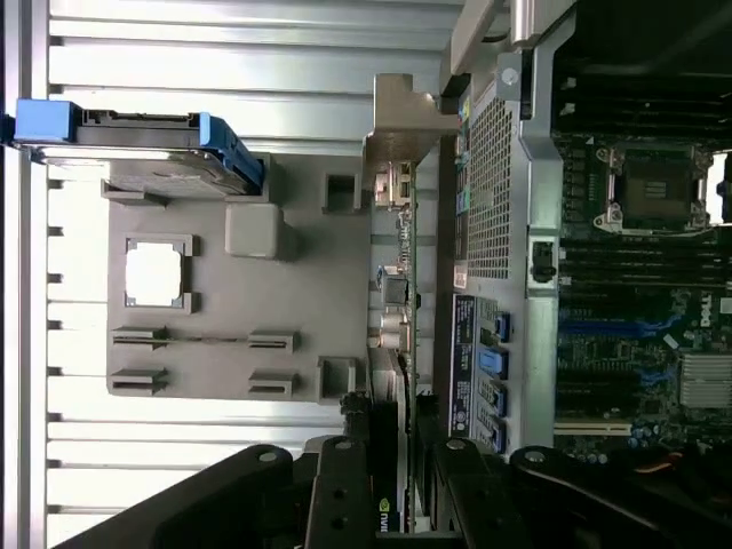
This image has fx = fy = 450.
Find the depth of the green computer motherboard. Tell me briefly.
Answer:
0.373 metres or so.
